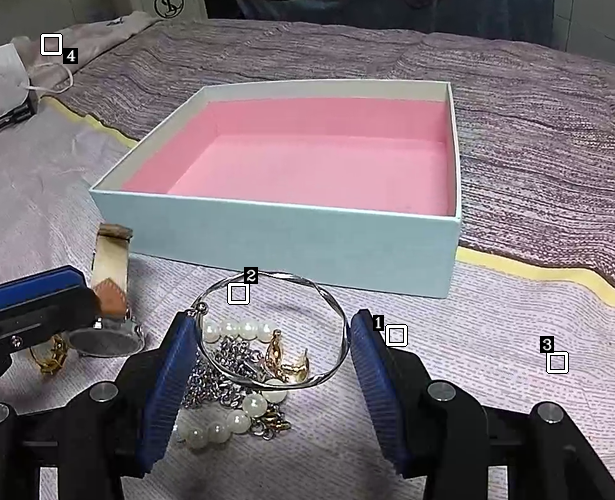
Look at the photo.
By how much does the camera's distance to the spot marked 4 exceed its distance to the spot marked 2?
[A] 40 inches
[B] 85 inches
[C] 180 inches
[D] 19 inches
D
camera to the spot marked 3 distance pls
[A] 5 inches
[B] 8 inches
A
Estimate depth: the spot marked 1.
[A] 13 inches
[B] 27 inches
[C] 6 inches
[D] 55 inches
C
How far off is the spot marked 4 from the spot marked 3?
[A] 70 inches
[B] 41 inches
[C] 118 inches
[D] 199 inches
B
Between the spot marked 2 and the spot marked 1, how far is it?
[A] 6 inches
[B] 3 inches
B
